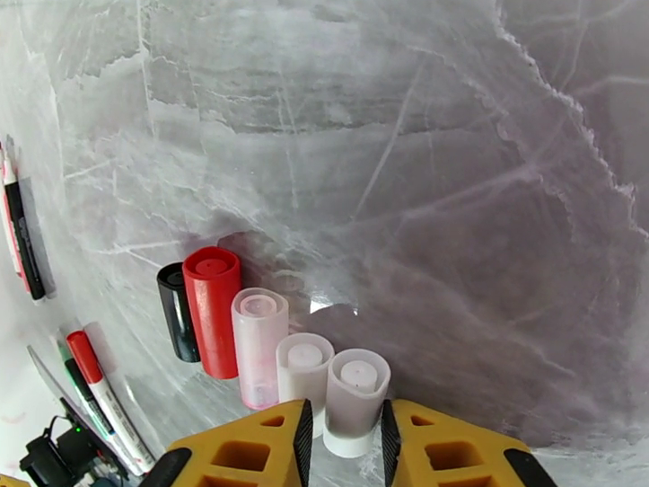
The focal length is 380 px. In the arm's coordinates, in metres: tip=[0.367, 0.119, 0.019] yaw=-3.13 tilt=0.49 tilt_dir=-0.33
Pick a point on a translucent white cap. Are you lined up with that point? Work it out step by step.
Translucent white cap: at (358, 392)
Going straight down, the gripper lands at: (353, 414)
Offset right in the picture: about 0.002 m
Offset up in the picture: about 0.013 m
Picture right, in the arm's axes = (cos(yaw), sin(yaw)) = (cos(-3.13), sin(-3.13)) = (-1.000, -0.012)
Picture up, in the arm's axes = (-sin(yaw), cos(yaw)) = (0.012, -1.000)
Move = offset right * picture right + offset up * picture up = 0.002 * (-1.000, -0.012) + 0.013 * (0.012, -1.000) = (-0.002, -0.013) m
New position = tip + move = (0.367, 0.119) + (-0.002, -0.013) = (0.365, 0.106) m
Distance to move = sqrt((-0.002)^2 + (-0.013)^2) = 0.013 m
Lined up (within 0.02 m)? 0.013 < 0.02, so yes
